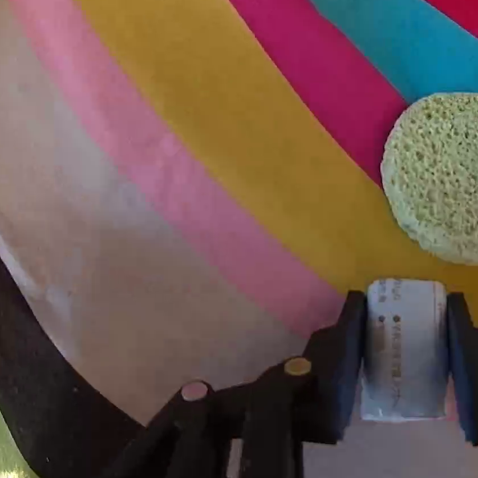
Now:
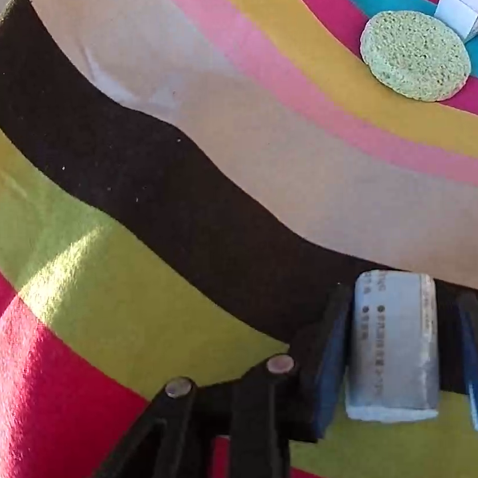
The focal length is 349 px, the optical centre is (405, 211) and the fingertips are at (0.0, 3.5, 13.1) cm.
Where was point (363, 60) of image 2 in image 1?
[385, 198]
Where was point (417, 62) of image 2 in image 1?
[467, 207]
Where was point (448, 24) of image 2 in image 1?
out of view
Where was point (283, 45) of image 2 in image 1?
[233, 185]
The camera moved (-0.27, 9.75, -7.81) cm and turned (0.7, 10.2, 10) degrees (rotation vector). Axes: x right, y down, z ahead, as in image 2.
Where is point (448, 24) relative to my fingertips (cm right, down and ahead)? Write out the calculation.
Same point in image 1: out of view, so can't triangulate
Depth ~ 23.5 cm
Right of the camera ~ 3.3 cm
Down from the camera ~ -14.2 cm
From the fingertips = (right, down, depth) - fingertips = (3.3, -14.2, 23.5) - (0.0, 3.5, 13.1) = (3.3, -17.7, 10.4) cm
Between the fingers? no
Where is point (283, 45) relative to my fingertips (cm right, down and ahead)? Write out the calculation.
Same point in image 1: (233, 185)
Lens distortion: too large to triangulate
Depth ~ 16.9 cm
Right of the camera ~ -6.7 cm
Down from the camera ~ -9.2 cm
From the fingertips = (right, down, depth) - fingertips = (-6.7, -9.2, 16.9) - (0.0, 3.5, 13.1) = (-6.7, -12.7, 3.8) cm
Between the fingers? no
